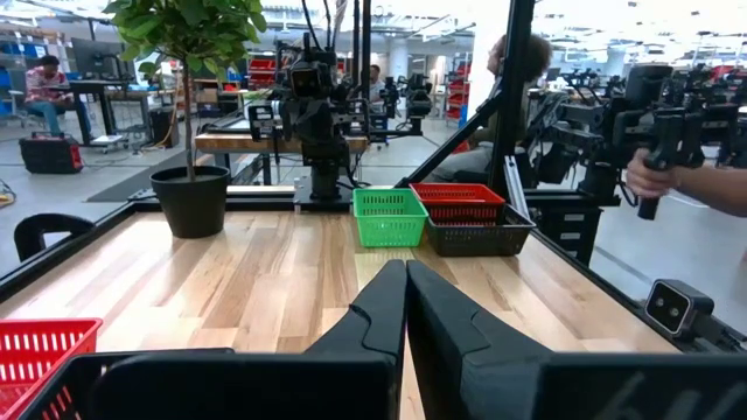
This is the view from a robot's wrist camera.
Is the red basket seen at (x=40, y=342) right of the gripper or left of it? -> Left.
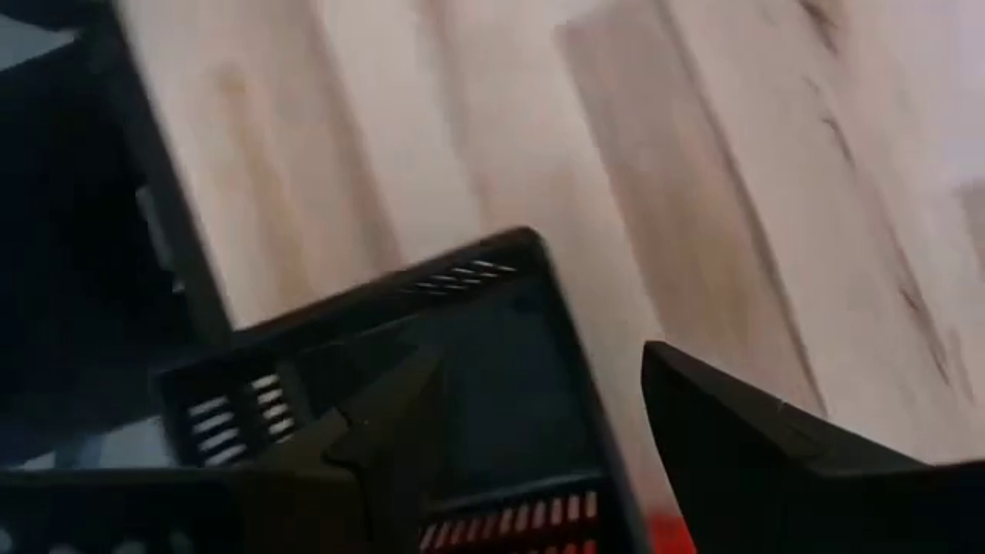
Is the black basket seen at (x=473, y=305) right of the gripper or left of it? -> Left.
